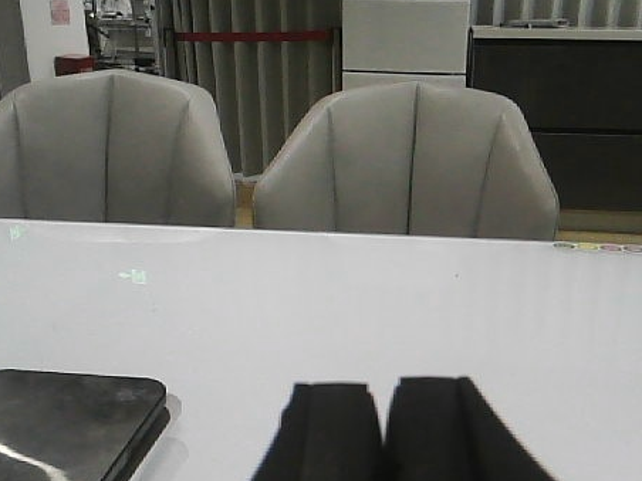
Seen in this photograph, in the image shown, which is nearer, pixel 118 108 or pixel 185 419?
pixel 185 419

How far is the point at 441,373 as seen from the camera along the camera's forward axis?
0.553 metres

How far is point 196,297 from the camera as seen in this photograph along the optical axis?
70.9cm

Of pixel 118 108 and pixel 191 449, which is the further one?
pixel 118 108

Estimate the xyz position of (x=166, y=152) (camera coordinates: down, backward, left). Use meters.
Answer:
(-0.148, -1.196, 0.257)

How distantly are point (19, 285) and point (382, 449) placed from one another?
2.339ft

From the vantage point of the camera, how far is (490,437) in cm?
10.2

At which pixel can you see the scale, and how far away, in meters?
(37, 446), 0.408 meters

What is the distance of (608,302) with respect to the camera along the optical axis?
680 millimetres

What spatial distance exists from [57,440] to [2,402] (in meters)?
0.065

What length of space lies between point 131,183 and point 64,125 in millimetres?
149

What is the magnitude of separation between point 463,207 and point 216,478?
78.1 centimetres

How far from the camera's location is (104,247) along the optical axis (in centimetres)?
86.0

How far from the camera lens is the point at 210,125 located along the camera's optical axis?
118.5 centimetres

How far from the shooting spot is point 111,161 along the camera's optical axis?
1245mm

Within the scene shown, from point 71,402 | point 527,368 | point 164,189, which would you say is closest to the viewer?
point 71,402

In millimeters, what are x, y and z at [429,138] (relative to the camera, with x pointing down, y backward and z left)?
(-170, -1155, -181)

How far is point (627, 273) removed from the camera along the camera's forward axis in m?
0.752
